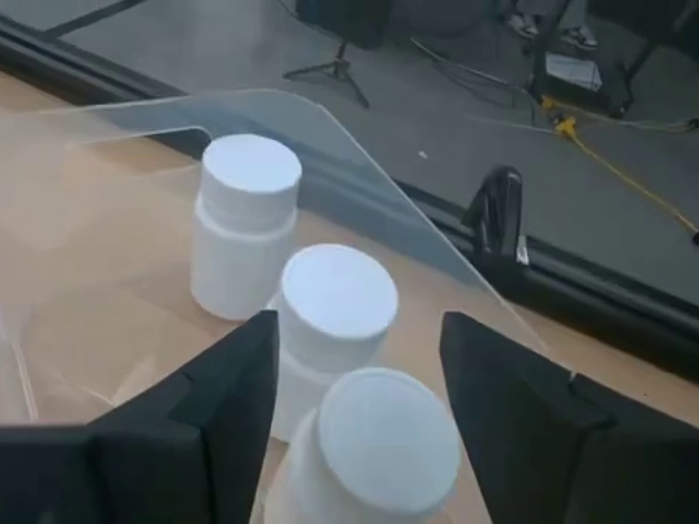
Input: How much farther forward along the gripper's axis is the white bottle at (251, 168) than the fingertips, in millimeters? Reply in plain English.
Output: In the pointing direction, the distance still to close between the jaws and the white bottle at (251, 168) is 69 mm.
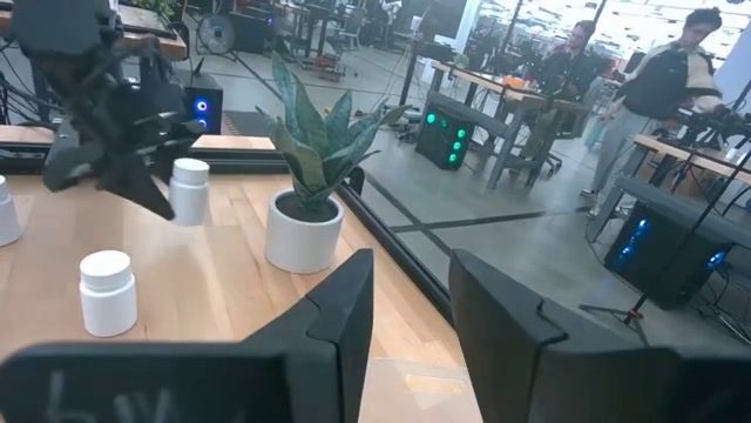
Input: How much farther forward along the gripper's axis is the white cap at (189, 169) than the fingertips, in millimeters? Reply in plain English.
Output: In the pointing direction, the distance still to close between the jaws and the white cap at (189, 169) is 313 mm.
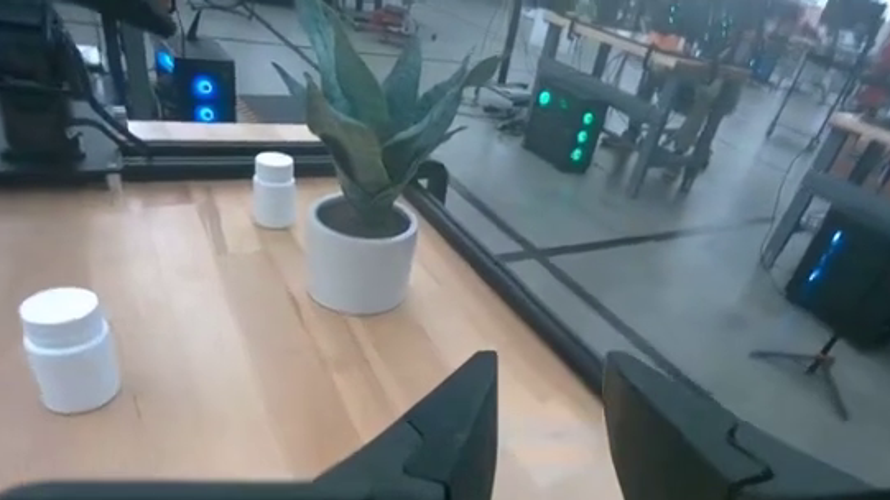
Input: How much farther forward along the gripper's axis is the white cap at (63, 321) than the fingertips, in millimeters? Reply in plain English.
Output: In the pointing direction, the distance still to close between the jaws and the white cap at (63, 321) is 173 mm.
